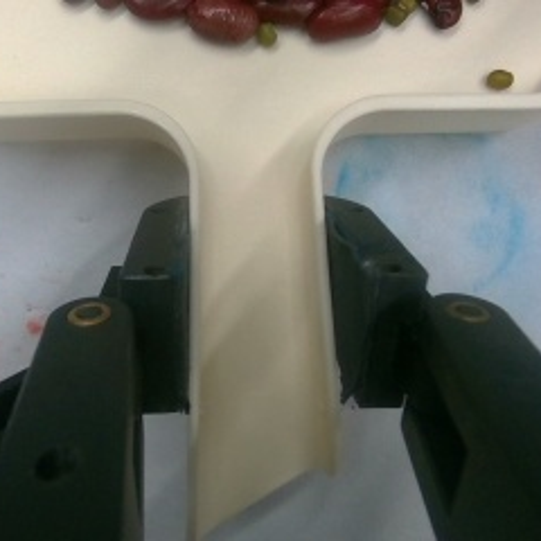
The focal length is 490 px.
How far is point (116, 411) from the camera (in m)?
0.054
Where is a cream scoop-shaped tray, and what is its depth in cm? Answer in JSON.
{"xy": [39, 68], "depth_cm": 10.9}
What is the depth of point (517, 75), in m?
0.109
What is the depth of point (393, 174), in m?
0.119
